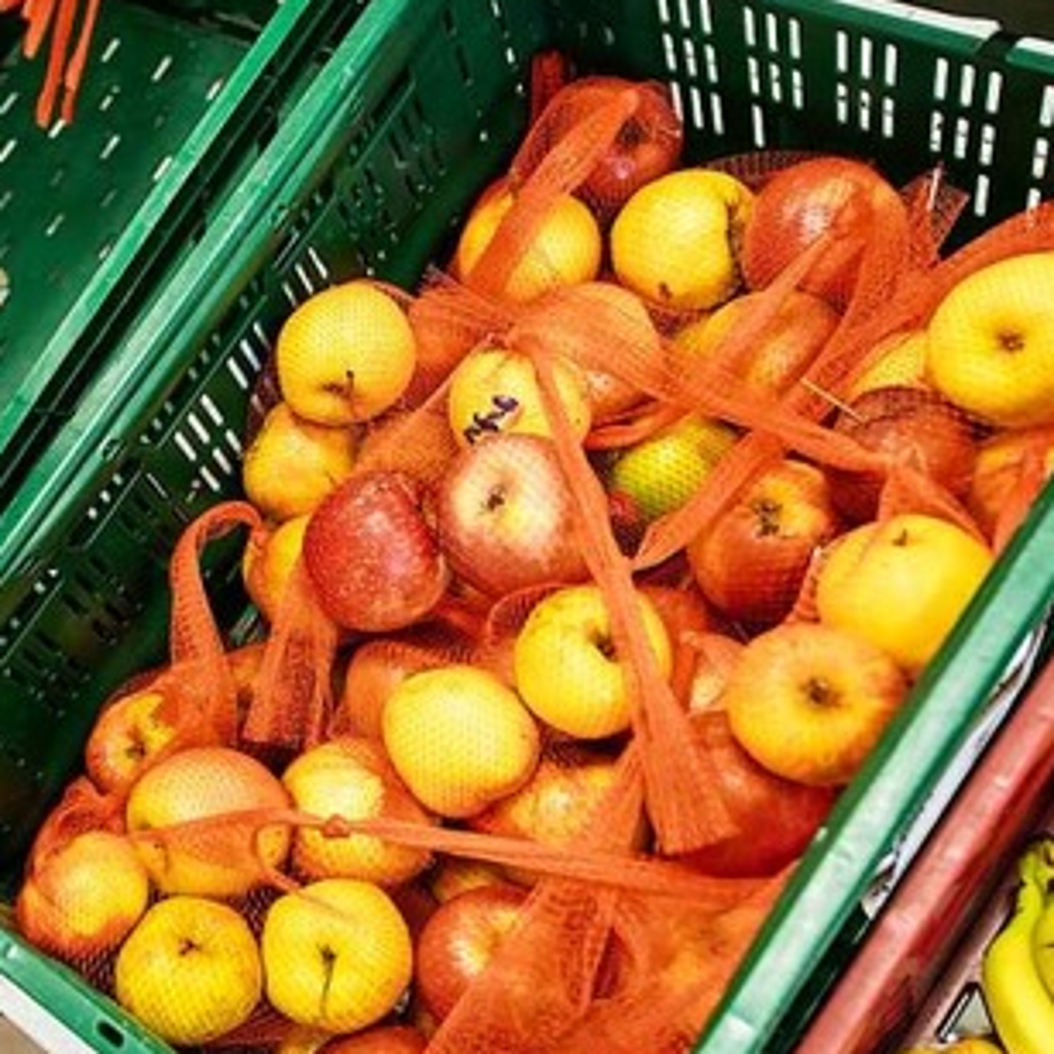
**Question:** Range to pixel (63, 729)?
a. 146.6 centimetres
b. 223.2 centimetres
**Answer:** a.

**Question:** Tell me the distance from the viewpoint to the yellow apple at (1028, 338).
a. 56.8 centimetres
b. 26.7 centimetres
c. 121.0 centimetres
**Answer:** c.

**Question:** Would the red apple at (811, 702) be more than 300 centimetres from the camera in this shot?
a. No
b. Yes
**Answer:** a.

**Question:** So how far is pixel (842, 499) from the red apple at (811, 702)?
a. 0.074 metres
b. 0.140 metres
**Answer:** b.

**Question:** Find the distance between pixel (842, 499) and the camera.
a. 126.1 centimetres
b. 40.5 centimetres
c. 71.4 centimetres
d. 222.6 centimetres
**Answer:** a.

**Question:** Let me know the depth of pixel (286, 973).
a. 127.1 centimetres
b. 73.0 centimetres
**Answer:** a.

